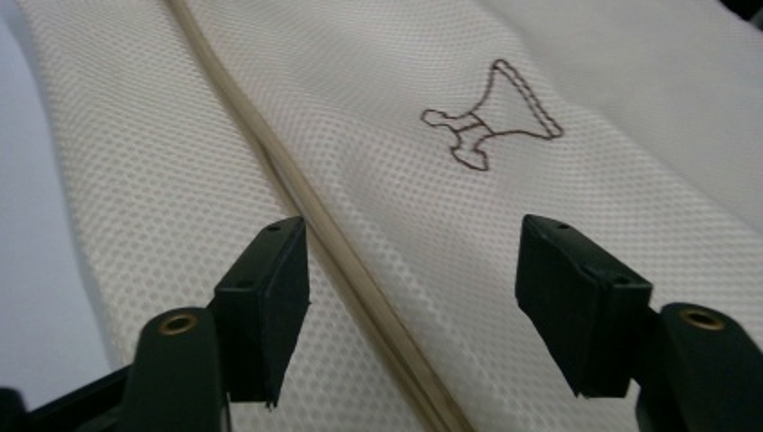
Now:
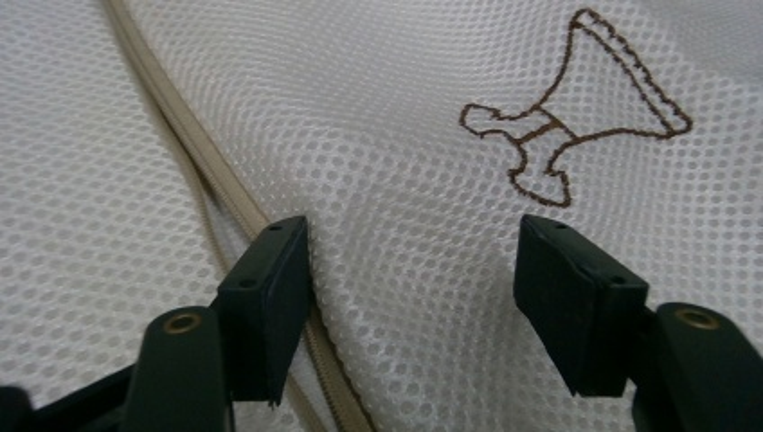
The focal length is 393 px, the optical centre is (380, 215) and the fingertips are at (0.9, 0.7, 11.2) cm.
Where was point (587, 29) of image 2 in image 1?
[502, 71]
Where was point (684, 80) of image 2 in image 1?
[558, 107]
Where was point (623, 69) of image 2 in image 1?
[523, 97]
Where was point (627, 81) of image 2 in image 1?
[525, 104]
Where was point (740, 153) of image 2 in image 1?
[595, 154]
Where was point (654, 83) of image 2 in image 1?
[541, 107]
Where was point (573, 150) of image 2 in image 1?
[490, 139]
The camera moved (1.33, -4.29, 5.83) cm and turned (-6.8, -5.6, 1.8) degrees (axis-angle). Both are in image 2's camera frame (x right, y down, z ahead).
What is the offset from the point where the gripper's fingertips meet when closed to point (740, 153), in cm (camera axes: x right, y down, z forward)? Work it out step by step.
Match in image 1: (595, 154)
Lens distortion: small
Without the rotation = (595, 154) rotated by (6.8, 5.6, -1.8) degrees = (652, 92)
Shift in x = 652 - 740 = -88 px
Pixels from centre = 652 - 380 = 272 px
Depth = (focal length · move right - pixels from centre · move ahead) / shift = (393 · 1.33 - 272 · 5.83) / (-88) = (522.69 - 1585.76) / (-88) = -1063.07 / (-88) = 12.1 cm
Right of the camera = (x - centre x) · depth / focal length = (740 - 380) · 12.1 / 393 = 11.1 cm
Down from the camera = (y - centre y) · depth / focal length = (153 - 215) · 12.1 / 393 = -1.9 cm
From the fingertips = (right, down, depth) - fingertips = (11.1, -1.9, 12.1) - (0.9, 0.7, 11.2) = (10.2, -2.6, 0.9) cm
Is that point where the fingertips would close? no
